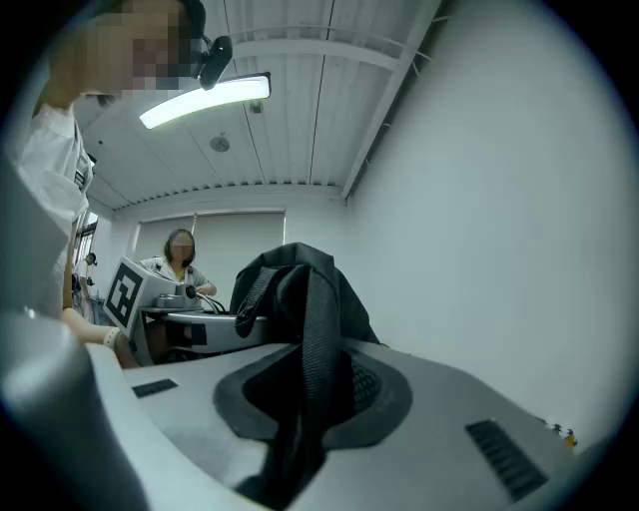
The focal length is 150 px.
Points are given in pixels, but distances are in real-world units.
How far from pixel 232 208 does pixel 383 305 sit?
99.32 inches

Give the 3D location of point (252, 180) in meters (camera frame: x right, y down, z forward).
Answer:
(-1.045, -1.165, 2.077)

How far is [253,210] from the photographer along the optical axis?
224.0 centimetres

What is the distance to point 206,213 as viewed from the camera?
217.1 centimetres

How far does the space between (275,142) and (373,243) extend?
1.617m

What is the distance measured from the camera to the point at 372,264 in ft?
5.281

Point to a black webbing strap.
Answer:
(311, 329)

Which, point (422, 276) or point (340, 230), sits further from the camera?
point (340, 230)

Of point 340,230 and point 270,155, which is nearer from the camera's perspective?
point 270,155

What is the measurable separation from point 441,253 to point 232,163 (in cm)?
243.0

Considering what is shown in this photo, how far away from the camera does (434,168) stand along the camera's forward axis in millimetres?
736

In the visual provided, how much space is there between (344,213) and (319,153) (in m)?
0.970

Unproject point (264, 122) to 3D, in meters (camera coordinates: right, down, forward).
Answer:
(-0.565, -1.356, 1.185)

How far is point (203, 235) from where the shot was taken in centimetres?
217.7

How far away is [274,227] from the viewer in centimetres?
228.3

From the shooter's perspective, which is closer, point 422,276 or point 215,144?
point 422,276

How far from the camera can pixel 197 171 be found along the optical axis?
165.7 cm

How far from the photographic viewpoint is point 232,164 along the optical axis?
168.8 cm
